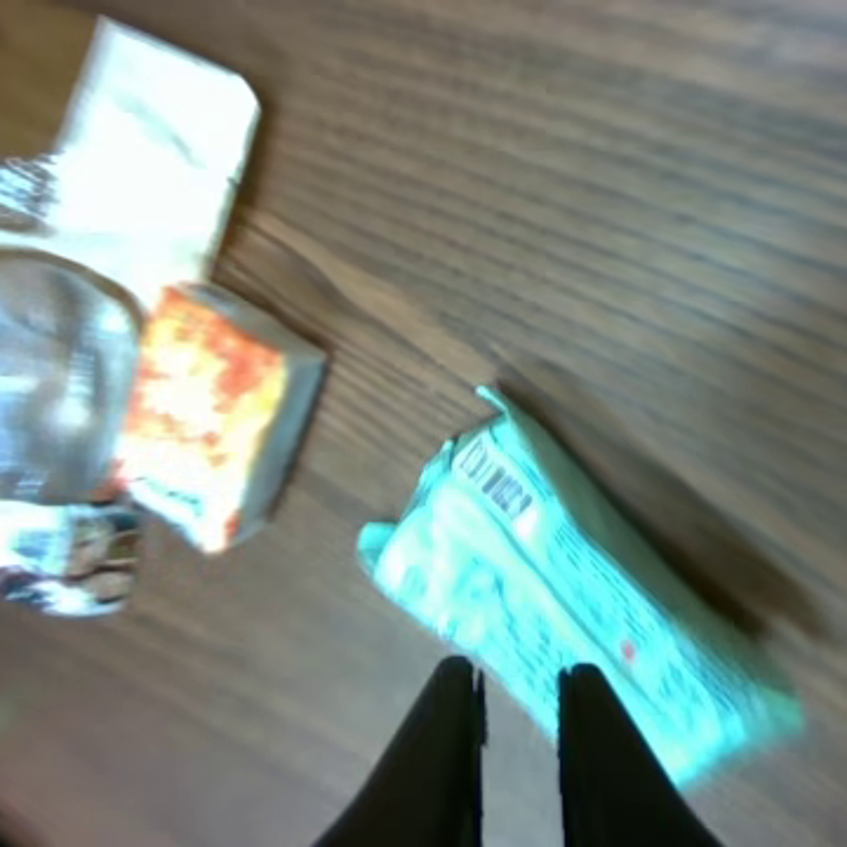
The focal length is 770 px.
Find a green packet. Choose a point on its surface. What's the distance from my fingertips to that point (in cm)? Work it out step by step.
Where the fingertips would meet: at (537, 700), depth ≈ 9.5 cm
Green packet: at (511, 561), depth ≈ 21.4 cm
Forward = object depth - fingertip depth = 21.4 - 9.5 = 11.9 cm
Right of the fingertips ≈ -0.8 cm
Down from the fingertips ≈ 0.5 cm
Straight-line distance = sqrt(forward^2 + right^2 + down^2) = sqrt(11.9^2 + (-0.8)^2 + 0.5^2) = 11.9 cm
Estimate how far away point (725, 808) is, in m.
0.24
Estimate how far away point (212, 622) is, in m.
0.30
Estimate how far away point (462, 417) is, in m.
0.23
